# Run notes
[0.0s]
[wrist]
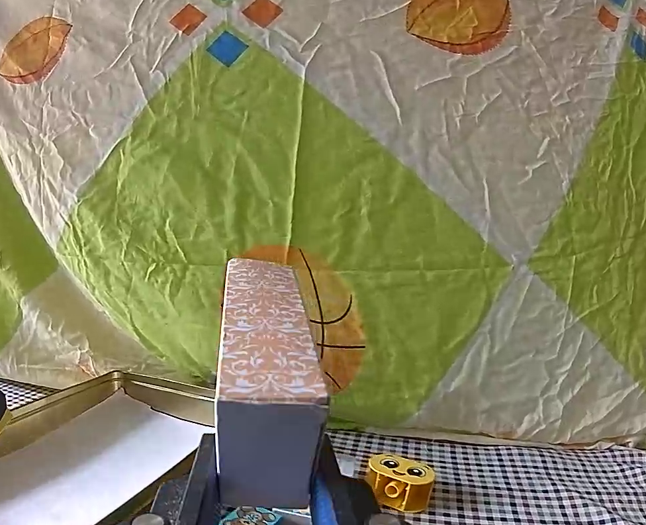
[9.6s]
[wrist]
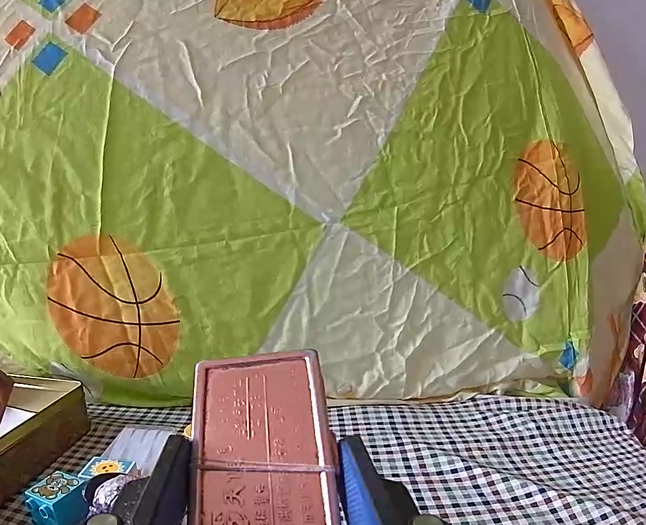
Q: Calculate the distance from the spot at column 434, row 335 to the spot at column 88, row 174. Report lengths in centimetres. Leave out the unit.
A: 42.1
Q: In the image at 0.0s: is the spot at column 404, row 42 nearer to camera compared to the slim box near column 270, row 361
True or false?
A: false
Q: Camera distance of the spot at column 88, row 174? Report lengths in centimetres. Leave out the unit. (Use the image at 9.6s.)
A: 37.5
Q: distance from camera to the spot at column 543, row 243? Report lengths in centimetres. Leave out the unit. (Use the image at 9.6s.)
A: 47.2
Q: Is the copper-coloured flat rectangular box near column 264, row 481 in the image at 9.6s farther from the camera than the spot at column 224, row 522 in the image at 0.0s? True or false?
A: false
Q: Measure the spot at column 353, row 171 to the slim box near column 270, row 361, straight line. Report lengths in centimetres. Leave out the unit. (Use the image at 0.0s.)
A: 33.6
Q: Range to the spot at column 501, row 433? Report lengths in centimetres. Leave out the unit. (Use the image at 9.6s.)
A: 36.8
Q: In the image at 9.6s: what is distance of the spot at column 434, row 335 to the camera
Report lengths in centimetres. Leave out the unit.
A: 45.1
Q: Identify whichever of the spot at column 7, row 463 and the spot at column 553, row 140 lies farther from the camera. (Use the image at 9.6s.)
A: spot at column 553, row 140
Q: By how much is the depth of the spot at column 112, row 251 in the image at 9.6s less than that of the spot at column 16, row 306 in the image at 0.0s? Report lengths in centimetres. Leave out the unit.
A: 6.5
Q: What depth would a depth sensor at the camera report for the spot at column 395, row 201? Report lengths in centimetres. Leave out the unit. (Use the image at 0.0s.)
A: 40.3
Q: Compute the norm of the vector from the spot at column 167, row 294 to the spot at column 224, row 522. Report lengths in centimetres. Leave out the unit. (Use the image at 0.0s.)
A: 26.3
